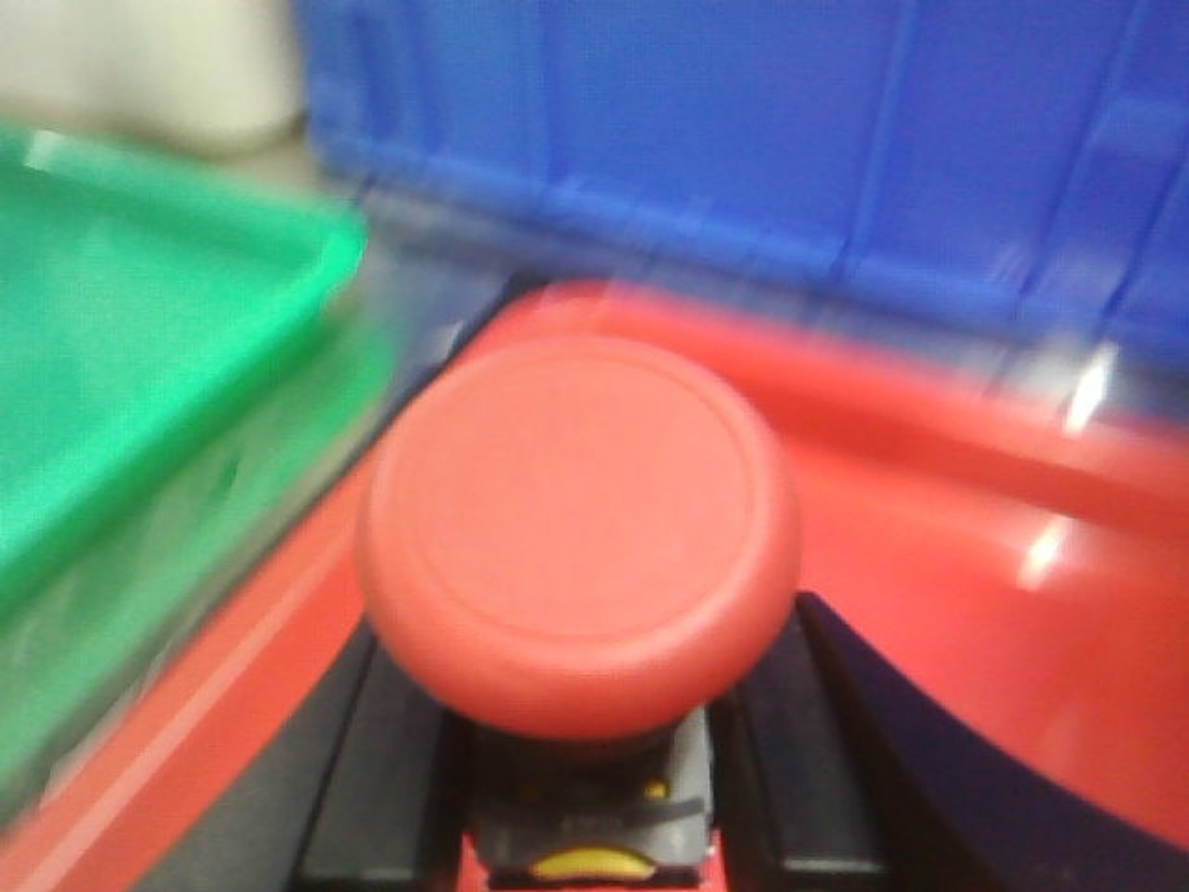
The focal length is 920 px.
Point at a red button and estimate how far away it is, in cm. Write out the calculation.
Location: (580, 543)
Edges: (361, 537), (797, 537)
Size in the image = 797 - 361 = 436 px
True size ≈ 3.7 cm
Depth = focal length · true size / size in the image = 920 · 3.7 / 436 = 7.8 cm
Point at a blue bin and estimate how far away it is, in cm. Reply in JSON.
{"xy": [968, 162], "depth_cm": 31.5}
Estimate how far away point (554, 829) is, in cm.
9.2
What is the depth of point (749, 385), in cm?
28.8
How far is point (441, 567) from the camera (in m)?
0.073
